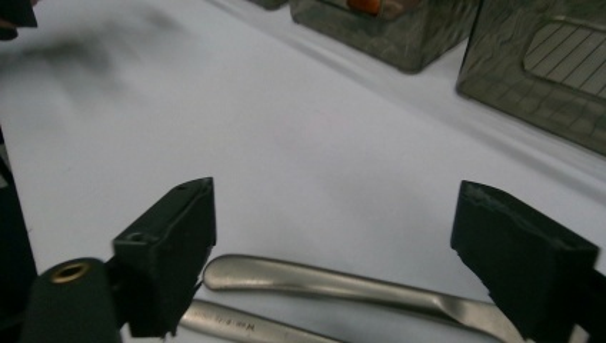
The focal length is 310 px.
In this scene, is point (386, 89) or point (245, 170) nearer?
point (245, 170)

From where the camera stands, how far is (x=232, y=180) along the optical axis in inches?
7.40

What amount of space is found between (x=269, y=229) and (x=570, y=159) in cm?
16.5

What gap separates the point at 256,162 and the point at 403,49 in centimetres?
13.3

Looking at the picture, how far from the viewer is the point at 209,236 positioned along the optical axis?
80 millimetres

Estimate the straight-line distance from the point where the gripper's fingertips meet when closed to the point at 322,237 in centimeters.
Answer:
5.1

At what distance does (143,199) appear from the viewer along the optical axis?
18.8 centimetres

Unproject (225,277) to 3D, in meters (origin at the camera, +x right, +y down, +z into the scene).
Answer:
(-0.036, 0.050, 0.146)

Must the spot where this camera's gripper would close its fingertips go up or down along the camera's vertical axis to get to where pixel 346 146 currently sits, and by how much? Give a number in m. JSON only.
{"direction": "up", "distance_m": 0.022}

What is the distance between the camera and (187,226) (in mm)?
68

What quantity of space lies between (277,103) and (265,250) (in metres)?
0.116

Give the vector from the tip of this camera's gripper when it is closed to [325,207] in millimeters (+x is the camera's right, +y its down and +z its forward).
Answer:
(3, 13, 55)

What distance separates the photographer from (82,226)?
0.593 ft

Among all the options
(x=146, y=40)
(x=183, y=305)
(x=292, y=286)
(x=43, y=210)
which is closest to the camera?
(x=183, y=305)

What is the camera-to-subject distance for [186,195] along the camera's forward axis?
0.075m

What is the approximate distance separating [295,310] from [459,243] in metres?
0.075

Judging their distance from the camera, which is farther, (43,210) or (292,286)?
(43,210)

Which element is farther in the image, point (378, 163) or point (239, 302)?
point (378, 163)

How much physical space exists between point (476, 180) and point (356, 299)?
91 millimetres

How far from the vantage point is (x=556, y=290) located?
0.064 meters

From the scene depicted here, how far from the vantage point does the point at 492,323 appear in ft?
0.397

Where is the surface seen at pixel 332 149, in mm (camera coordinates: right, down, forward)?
(18, -14, 193)

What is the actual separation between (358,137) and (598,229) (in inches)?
4.85

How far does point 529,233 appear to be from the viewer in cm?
6.9

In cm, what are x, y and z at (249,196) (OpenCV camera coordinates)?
(-3.0, 1.4, 17.9)

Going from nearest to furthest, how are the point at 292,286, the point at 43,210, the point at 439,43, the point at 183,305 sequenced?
1. the point at 183,305
2. the point at 292,286
3. the point at 43,210
4. the point at 439,43

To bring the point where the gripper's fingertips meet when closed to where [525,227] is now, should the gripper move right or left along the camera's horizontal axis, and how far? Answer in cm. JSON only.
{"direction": "right", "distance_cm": 4.2}
